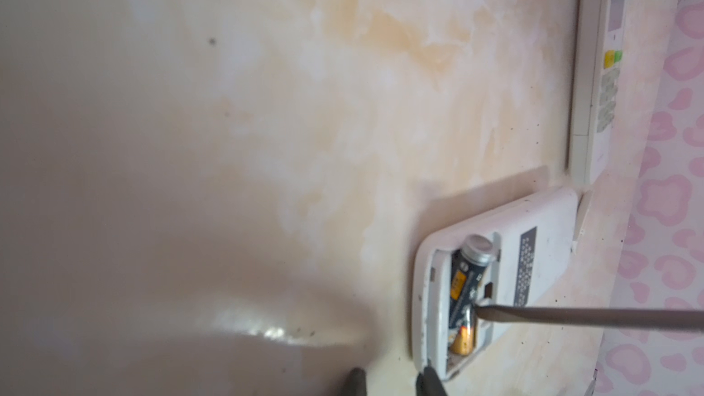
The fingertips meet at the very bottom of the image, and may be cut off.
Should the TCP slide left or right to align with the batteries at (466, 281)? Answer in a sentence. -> With respect to the fingers, the batteries at (466, 281) are located on the right.
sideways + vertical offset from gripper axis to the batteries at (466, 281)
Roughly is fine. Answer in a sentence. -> To center the batteries at (466, 281) on the tool axis, the gripper moves 27 millimeters right and 21 millimeters up.
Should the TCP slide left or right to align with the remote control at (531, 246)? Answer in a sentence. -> With respect to the fingers, the remote control at (531, 246) is located on the right.
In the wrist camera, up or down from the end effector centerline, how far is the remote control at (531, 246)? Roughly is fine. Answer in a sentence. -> The up/down move of the end effector in its own frame that lines it up with the remote control at (531, 246) is 10 millimeters up.
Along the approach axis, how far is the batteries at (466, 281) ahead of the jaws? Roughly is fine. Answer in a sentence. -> To be level with the batteries at (466, 281), the gripper must still advance 22 millimeters.
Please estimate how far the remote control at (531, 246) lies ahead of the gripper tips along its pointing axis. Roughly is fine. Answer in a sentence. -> The axial distance from the jaws to the remote control at (531, 246) is 58 millimeters.
